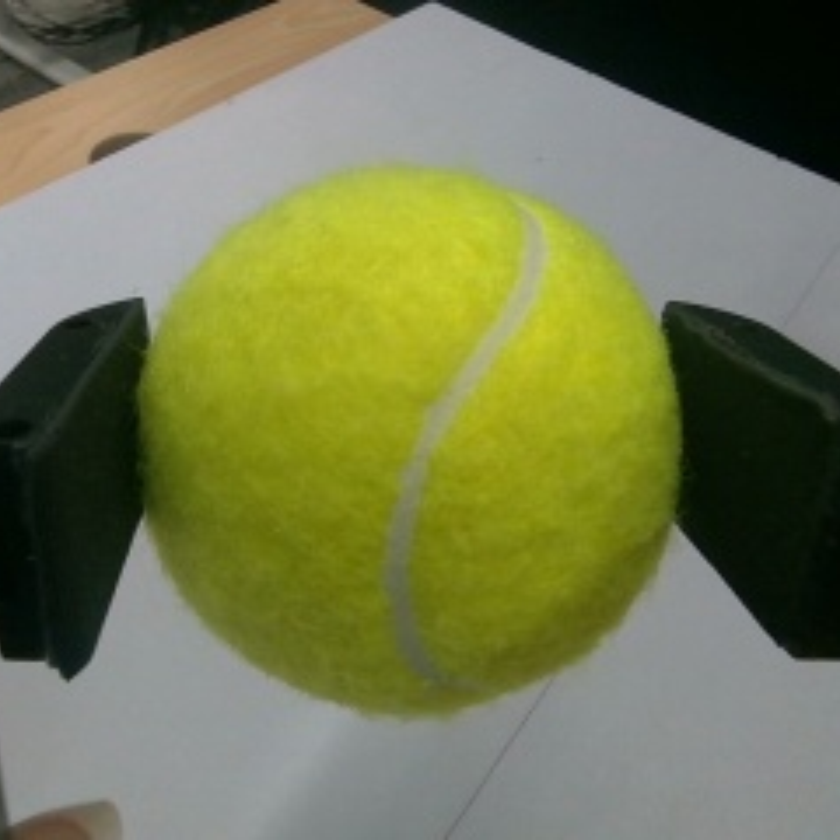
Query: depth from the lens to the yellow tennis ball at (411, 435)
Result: Looks like 0.078 meters.
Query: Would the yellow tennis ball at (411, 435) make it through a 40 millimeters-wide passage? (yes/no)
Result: No.
